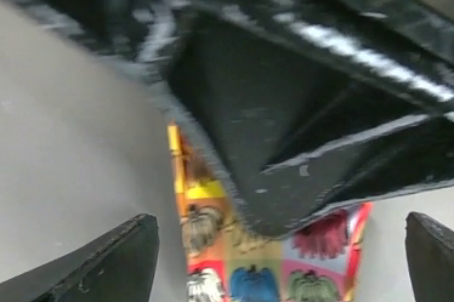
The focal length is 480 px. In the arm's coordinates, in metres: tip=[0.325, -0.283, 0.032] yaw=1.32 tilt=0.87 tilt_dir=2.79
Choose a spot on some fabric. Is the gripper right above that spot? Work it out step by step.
Fabric: at (237, 267)
Where the gripper would land: (279, 226)
Error right in the image ≈ -0.014 m
Error up in the image ≈ -0.010 m
Image right, in the arm's axes = (cos(yaw), sin(yaw)) = (cos(1.32), sin(1.32)) = (0.248, 0.969)
Image up, in the arm's axes = (-sin(yaw), cos(yaw)) = (-0.969, 0.248)
Move = error right * image right + error up * image up = -0.014 * (0.248, 0.969) + (-0.010) * (-0.969, 0.248) = (0.006, -0.016) m
New position = tip + move = (0.325, -0.283) + (0.006, -0.016) = (0.331, -0.299) m
Distance to move = sqrt(0.006^2 + (-0.016)^2) = 0.017 m
Lined up (within 0.02 m)? 0.017 < 0.02, so yes
